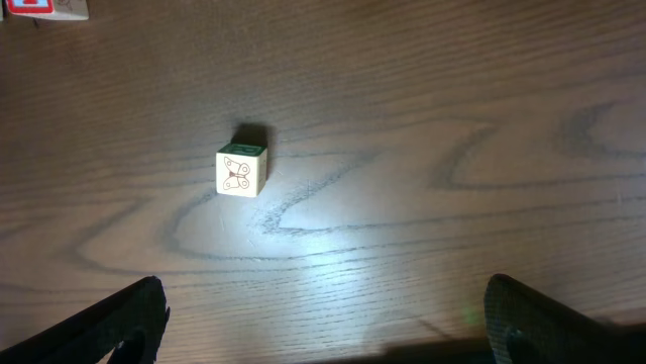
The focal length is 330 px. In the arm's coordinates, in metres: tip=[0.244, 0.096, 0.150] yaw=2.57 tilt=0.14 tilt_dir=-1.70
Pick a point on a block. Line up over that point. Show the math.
Block: at (240, 158)
Going straight down, the gripper lands at: (333, 161)
Offset right in the picture ≈ -0.063 m
Offset up in the picture ≈ 0.008 m
Picture right, in the arm's axes = (cos(yaw), sin(yaw)) = (cos(2.57), sin(2.57)) = (-0.841, 0.541)
Picture up, in the arm's axes = (-sin(yaw), cos(yaw)) = (-0.541, -0.841)
Move = offset right × picture right + offset up × picture up = -0.063 × (-0.841, 0.541) + 0.008 × (-0.541, -0.841) = (0.049, -0.041) m
New position = tip + move = (0.244, 0.096) + (0.049, -0.041) = (0.293, 0.055) m
Length of the move = √(0.049² + (-0.041)²) = 0.064 m
Lined up to begin with (within 0.02 m)? 0.064 ≥ 0.02, so no
